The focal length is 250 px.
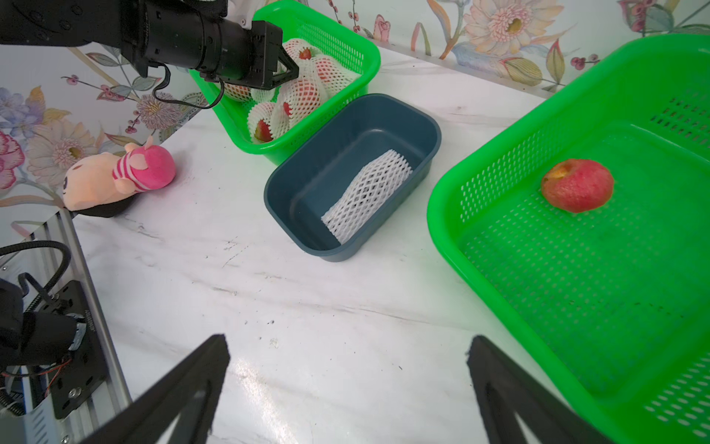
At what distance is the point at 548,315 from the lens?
266mm

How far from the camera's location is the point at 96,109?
0.520 metres

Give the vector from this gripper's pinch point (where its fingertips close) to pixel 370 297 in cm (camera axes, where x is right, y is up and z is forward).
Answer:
(2.9, -5.0, 22.4)

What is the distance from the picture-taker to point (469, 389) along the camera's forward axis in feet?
0.845

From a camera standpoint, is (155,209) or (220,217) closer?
(220,217)

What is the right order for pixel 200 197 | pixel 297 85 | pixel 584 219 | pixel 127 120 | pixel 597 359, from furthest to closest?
pixel 127 120, pixel 200 197, pixel 297 85, pixel 584 219, pixel 597 359

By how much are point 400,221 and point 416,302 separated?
0.346 feet

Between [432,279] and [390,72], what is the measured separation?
1.318 ft

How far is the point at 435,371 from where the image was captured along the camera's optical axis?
27.0 cm

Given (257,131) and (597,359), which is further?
(257,131)

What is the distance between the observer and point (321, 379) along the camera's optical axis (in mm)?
290

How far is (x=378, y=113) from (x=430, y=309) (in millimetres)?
288

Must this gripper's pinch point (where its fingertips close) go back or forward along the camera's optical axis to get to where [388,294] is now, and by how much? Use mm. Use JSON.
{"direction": "forward", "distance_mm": 221}

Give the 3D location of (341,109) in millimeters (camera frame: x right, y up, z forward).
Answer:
(-8, 152, 391)

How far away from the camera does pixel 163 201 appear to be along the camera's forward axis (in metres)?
0.487

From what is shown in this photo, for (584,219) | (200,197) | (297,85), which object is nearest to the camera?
(584,219)

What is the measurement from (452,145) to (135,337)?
1.823ft

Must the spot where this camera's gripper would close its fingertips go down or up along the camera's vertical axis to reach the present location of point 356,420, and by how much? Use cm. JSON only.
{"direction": "down", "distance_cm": 15.6}

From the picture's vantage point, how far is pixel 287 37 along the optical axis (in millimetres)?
566

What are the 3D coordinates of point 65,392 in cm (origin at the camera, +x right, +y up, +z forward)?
(-38.9, -23.1, 34.4)

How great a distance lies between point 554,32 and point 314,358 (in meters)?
0.540

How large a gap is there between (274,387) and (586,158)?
487 mm

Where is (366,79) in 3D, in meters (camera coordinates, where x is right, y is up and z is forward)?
(0.029, 0.184, 0.368)

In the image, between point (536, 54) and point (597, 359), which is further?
point (536, 54)

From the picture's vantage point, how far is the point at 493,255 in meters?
0.306

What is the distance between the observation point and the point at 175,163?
534 mm

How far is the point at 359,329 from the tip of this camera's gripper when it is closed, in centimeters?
22.6
